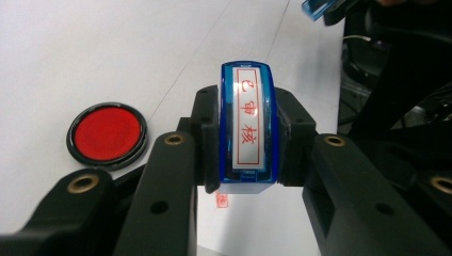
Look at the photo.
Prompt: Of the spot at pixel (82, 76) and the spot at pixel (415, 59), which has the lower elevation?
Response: spot at pixel (82, 76)

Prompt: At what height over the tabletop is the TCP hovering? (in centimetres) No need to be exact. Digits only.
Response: 12

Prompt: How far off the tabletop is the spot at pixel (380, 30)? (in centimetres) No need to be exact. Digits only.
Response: 8

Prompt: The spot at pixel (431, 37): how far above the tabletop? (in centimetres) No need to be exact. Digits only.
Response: 9

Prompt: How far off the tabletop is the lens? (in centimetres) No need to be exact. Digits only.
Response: 21

